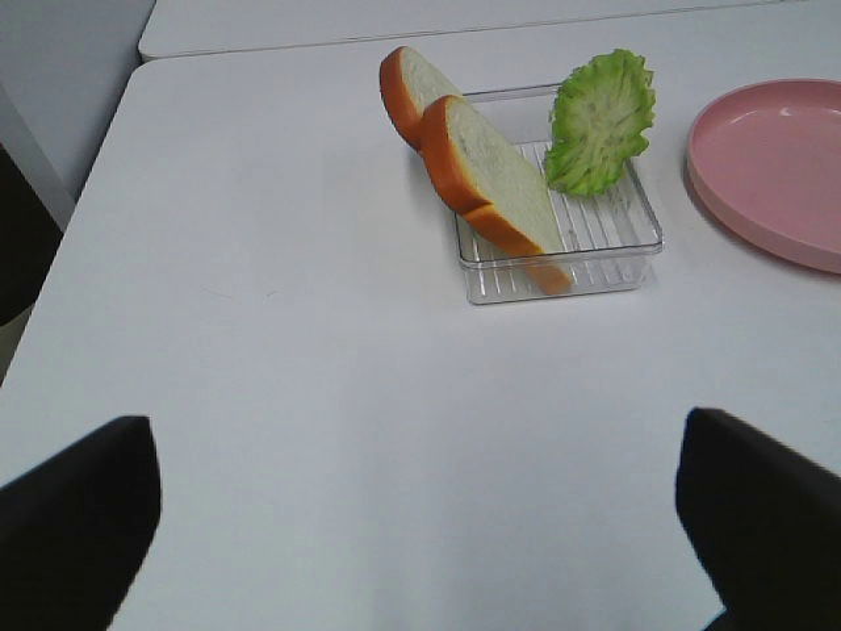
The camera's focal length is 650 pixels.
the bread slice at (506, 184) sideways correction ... right by 6 centimeters
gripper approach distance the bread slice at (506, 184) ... 33 centimeters
